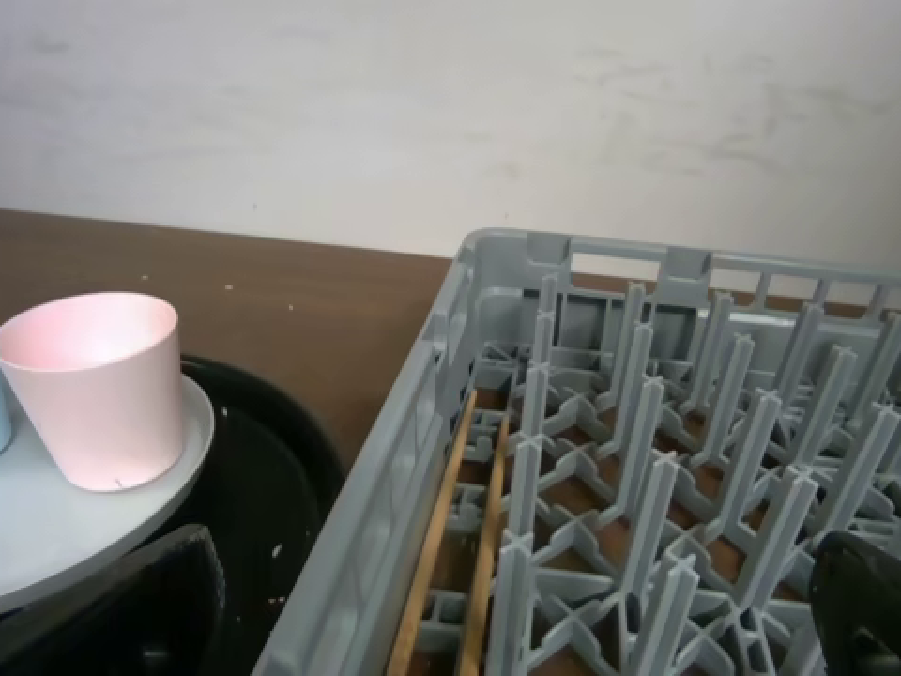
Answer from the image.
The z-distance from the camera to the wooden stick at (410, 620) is 25cm.
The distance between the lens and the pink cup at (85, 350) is 32cm.
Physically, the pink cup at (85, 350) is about 10cm in length.
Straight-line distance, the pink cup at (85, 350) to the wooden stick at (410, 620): 23cm.
